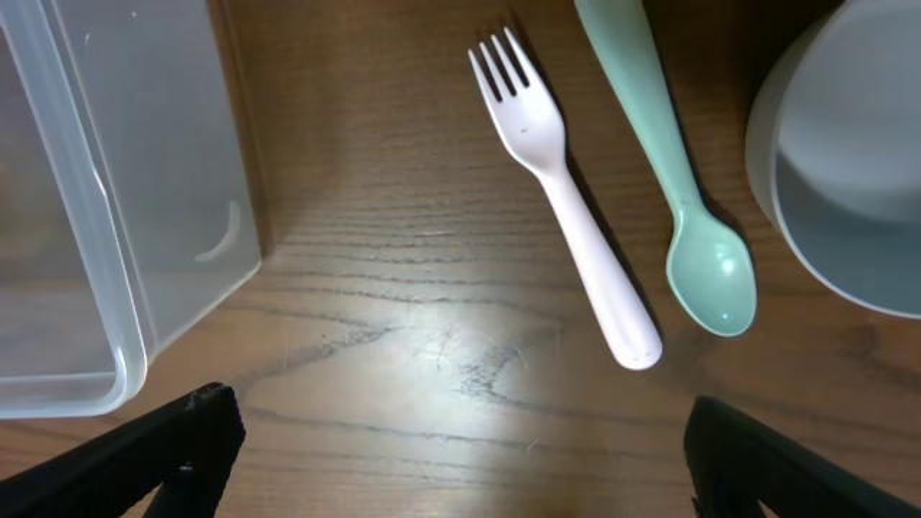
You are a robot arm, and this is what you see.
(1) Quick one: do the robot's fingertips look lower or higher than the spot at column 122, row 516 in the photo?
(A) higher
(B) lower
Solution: A
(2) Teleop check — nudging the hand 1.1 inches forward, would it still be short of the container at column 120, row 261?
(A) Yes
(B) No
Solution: A
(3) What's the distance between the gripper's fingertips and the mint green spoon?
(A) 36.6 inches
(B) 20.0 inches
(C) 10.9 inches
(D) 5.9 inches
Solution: D
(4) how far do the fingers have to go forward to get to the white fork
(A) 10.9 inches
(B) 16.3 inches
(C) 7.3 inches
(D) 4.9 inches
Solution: D
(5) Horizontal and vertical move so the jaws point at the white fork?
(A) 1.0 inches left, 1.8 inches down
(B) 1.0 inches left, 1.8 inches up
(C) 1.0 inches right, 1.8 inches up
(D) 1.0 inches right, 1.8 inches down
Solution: C
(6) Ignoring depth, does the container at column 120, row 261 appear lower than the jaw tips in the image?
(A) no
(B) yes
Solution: A
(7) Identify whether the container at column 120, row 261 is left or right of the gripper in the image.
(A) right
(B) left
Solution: B
